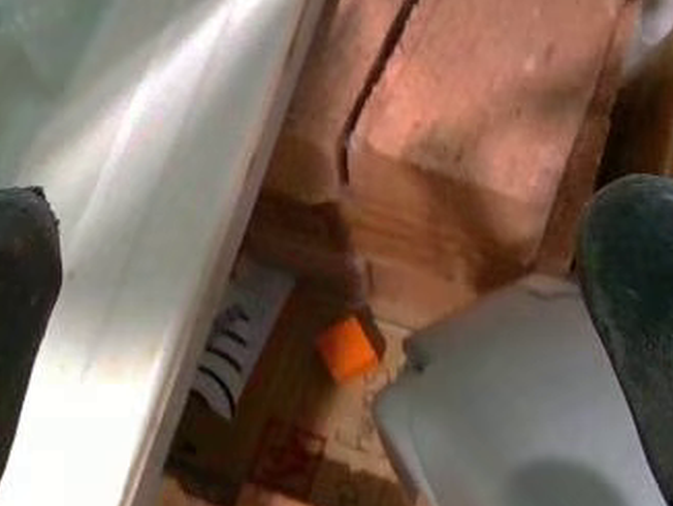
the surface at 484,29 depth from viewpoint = 375 mm
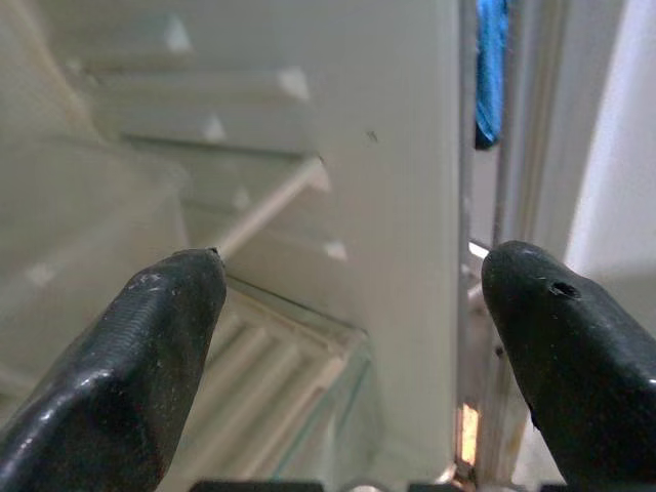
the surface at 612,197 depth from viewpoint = 177 mm
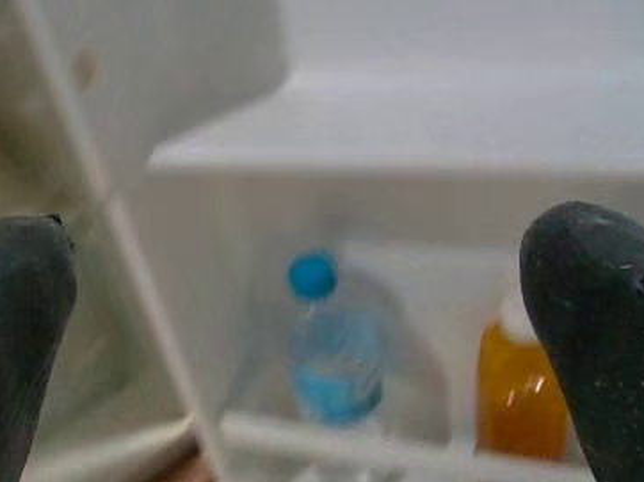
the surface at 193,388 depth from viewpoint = 493 mm
